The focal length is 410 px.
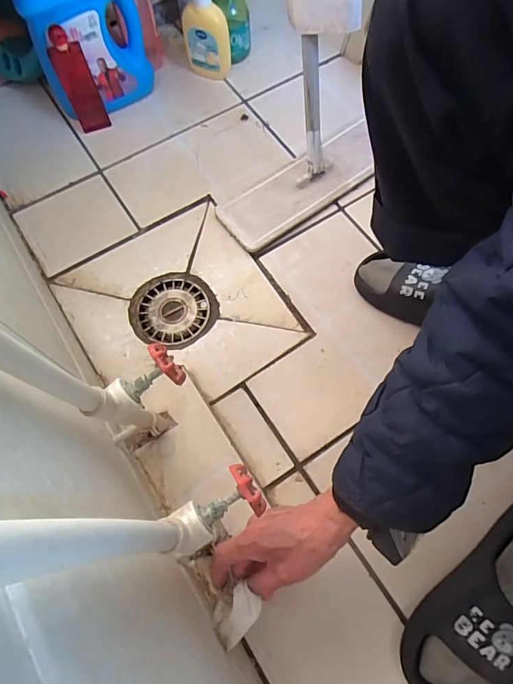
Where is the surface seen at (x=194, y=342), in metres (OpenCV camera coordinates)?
(-0.093, 0.002, 0.614)

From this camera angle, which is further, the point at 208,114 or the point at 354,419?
the point at 208,114

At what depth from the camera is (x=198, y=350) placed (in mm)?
607

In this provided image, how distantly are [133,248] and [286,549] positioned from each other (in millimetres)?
505

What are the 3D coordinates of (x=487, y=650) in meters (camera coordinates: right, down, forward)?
(0.236, 0.316, 0.406)

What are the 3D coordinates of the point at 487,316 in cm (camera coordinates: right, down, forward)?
(15.9, -1.7, 28.1)

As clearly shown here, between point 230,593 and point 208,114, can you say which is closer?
point 230,593

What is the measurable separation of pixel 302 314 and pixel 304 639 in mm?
417

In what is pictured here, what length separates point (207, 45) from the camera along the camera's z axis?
2.450 ft

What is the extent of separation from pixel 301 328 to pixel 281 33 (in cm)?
64.5

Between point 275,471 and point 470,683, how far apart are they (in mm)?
296

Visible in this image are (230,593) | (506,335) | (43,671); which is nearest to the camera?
(43,671)

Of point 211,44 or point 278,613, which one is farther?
point 211,44

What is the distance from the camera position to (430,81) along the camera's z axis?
0.890 feet

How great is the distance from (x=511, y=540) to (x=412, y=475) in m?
0.252

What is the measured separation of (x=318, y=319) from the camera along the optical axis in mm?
618

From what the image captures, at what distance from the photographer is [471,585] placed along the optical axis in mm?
446

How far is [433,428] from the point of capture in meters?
0.316

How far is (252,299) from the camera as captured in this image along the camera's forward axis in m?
0.636

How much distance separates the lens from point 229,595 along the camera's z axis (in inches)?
16.10

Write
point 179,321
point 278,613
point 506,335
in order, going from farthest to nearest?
point 179,321, point 278,613, point 506,335

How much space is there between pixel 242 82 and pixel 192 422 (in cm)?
65.3

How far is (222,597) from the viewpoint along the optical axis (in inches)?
16.21
